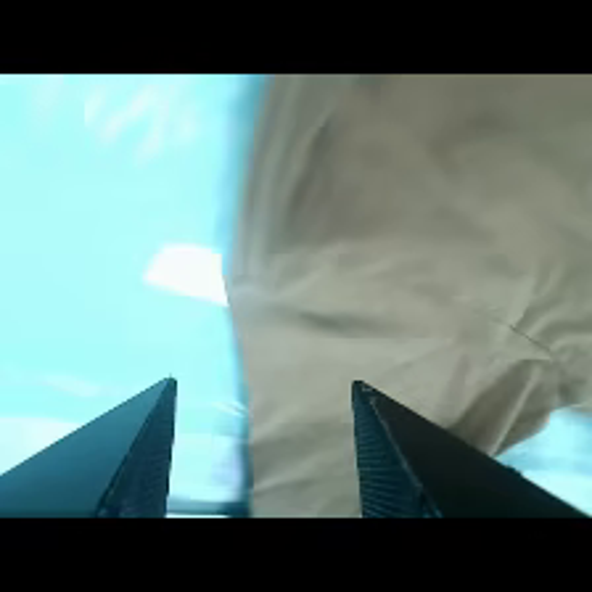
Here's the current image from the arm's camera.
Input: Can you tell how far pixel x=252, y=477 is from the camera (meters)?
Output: Roughly 0.322 meters from the viewpoint.
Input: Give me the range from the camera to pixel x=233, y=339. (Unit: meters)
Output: Roughly 0.250 meters from the viewpoint.
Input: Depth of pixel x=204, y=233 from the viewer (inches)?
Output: It's about 8.4 inches away.
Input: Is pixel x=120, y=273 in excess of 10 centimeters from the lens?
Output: yep
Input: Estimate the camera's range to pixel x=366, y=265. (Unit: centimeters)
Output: Close to 24.2 centimeters.
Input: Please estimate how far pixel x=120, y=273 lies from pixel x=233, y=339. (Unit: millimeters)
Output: Approximately 56 millimeters.
